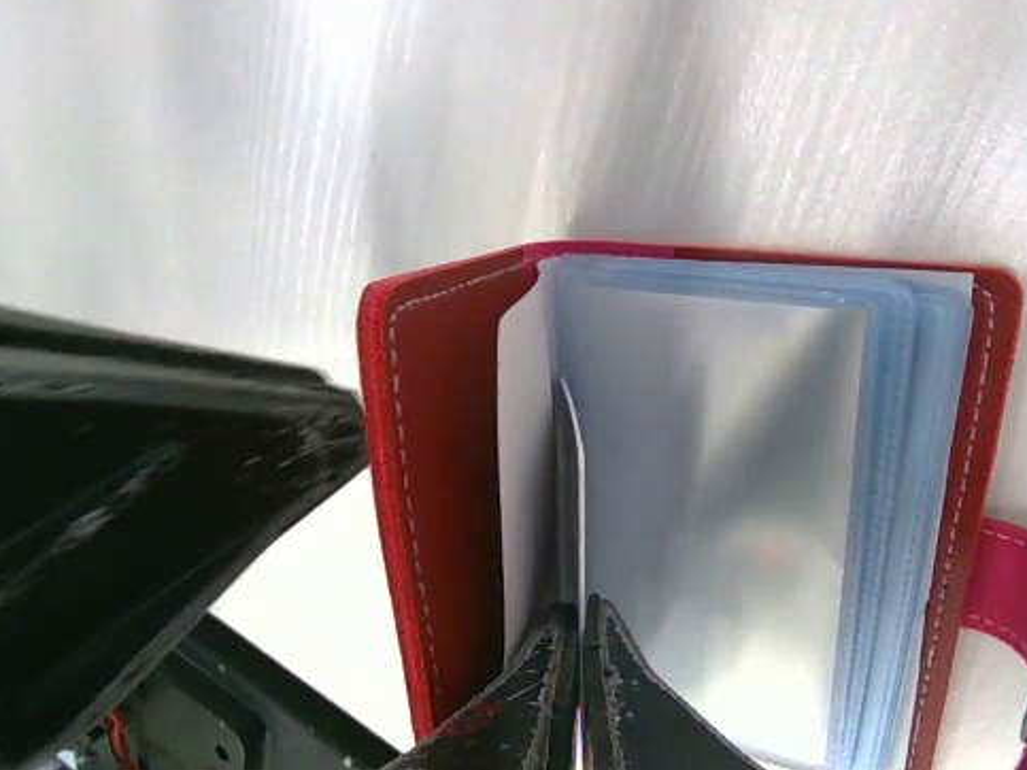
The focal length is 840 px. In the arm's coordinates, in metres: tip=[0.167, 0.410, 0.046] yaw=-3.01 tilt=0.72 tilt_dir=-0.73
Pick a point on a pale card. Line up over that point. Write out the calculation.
Pale card: pixel (570, 488)
Spot straight below the gripper: (664, 553)
Error right in the image: about -0.013 m
Error up in the image: about 0.018 m
Image right, in the arm's axes = (cos(yaw), sin(yaw)) = (cos(-3.01), sin(-3.01)) = (-0.991, -0.131)
Image up, in the arm's axes = (-sin(yaw), cos(yaw)) = (0.131, -0.991)
Move = error right * image right + error up * image up = -0.013 * (-0.991, -0.131) + 0.018 * (0.131, -0.991) = (0.015, -0.016) m
New position = tip + move = (0.167, 0.410) + (0.015, -0.016) = (0.182, 0.394) m
Length of the move = sqrt(0.015^2 + (-0.016)^2) = 0.022 m
Lined up before moving (within 0.02 m)? 0.022 >= 0.02, so no
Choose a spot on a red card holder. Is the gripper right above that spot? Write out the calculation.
Red card holder: pixel (432, 477)
Spot straight below the gripper: (664, 553)
Error right in the image: about -0.001 m
Error up in the image: about 0.036 m
Image right, in the arm's axes = (cos(yaw), sin(yaw)) = (cos(-3.01), sin(-3.01)) = (-0.991, -0.131)
Image up, in the arm's axes = (-sin(yaw), cos(yaw)) = (0.131, -0.991)
Move = error right * image right + error up * image up = -0.001 * (-0.991, -0.131) + 0.036 * (0.131, -0.991) = (0.006, -0.036) m
New position = tip + move = (0.167, 0.410) + (0.006, -0.036) = (0.173, 0.374) m
Length of the move = sqrt(0.006^2 + (-0.036)^2) = 0.036 m
Lined up (within 0.02 m)? 0.036 >= 0.02, so no
